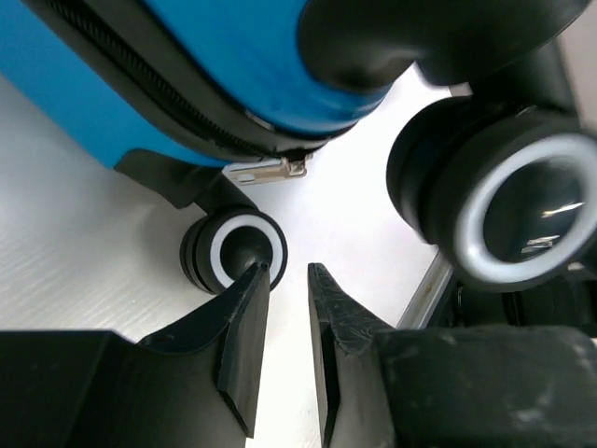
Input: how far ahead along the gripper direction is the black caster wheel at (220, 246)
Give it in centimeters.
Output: About 4.1 cm along the axis.
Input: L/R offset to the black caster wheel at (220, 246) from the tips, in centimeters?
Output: Roughly 3.9 cm left for the black caster wheel at (220, 246).
